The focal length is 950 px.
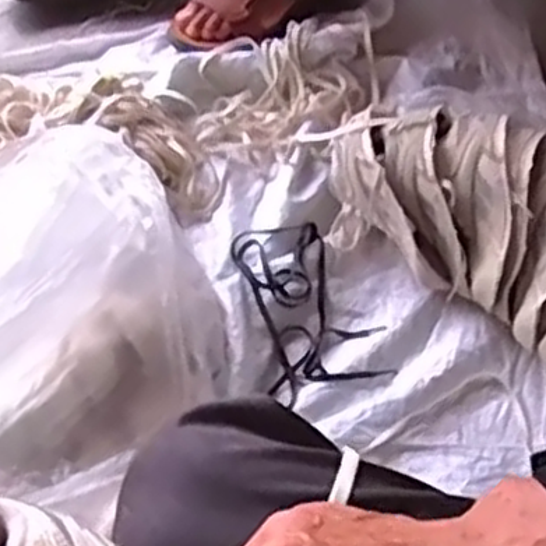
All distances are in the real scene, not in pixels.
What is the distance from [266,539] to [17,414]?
480 mm

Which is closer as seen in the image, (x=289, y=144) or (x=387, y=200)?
(x=387, y=200)

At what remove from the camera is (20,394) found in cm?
79.8

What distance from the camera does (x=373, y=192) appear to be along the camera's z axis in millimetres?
1024

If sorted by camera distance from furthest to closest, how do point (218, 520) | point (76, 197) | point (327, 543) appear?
1. point (76, 197)
2. point (218, 520)
3. point (327, 543)

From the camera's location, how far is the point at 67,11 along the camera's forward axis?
4.220ft

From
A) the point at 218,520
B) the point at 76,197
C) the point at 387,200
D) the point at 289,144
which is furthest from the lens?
the point at 289,144

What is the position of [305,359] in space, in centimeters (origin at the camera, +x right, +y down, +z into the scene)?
(3.5, 9.4, 102.2)

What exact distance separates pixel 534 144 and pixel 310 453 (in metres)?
0.630

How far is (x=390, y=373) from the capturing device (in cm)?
100.7

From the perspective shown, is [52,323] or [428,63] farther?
[428,63]

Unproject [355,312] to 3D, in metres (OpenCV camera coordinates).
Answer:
(0.093, 0.044, 1.059)

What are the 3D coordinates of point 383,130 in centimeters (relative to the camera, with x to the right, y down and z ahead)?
(12.1, -15.6, 104.2)

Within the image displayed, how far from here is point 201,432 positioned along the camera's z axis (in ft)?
1.535

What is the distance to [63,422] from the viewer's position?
811 millimetres

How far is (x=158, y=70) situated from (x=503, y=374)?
0.571 m

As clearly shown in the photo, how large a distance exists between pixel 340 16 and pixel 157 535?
0.973m

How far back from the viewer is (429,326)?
103.8cm

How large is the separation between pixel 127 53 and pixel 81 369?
568 mm

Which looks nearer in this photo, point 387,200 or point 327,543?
point 327,543

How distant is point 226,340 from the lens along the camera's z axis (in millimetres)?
947

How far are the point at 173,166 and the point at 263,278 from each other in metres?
0.179

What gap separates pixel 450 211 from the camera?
1003mm
